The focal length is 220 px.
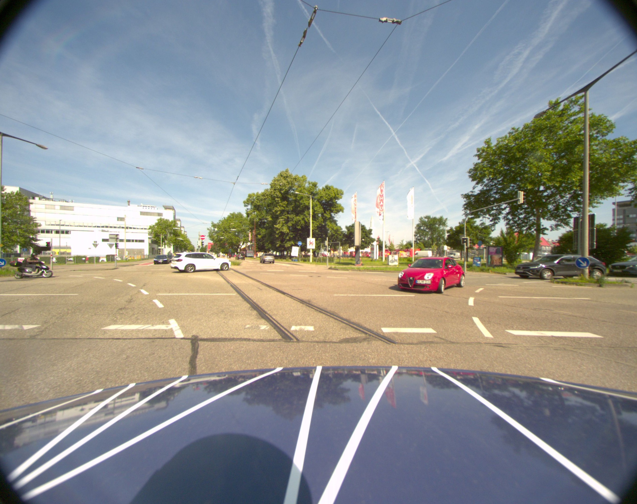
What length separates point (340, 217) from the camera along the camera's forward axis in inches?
2207

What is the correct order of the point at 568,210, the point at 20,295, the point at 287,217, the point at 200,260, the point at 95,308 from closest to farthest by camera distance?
the point at 95,308 → the point at 20,295 → the point at 200,260 → the point at 568,210 → the point at 287,217

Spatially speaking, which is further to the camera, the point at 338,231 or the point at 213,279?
the point at 338,231

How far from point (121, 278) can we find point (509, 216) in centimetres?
3358

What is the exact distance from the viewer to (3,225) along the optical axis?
39.3 meters

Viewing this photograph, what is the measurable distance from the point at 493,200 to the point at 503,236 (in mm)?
9045

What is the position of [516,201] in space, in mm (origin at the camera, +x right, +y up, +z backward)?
(17102, 4539, -19407)

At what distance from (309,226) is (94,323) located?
50.0 metres

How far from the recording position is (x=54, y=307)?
7.06 meters

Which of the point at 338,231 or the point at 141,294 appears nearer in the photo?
the point at 141,294

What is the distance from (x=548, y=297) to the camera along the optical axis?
8.57 metres

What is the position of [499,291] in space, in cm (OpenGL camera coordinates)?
(819, -166, -1017)

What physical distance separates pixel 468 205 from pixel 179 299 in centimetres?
2580

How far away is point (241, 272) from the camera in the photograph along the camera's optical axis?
19.7m

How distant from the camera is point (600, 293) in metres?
9.28

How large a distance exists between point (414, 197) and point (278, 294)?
32.6 m

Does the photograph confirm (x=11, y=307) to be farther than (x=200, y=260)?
No

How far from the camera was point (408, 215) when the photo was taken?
35099mm

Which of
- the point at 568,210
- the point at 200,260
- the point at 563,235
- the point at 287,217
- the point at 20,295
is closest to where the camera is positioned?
the point at 20,295

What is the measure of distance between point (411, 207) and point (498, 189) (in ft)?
47.9

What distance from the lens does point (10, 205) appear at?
1557 inches

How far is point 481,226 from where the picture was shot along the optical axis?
3325 cm

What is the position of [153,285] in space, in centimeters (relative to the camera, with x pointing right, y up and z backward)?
(-871, -161, -1170)
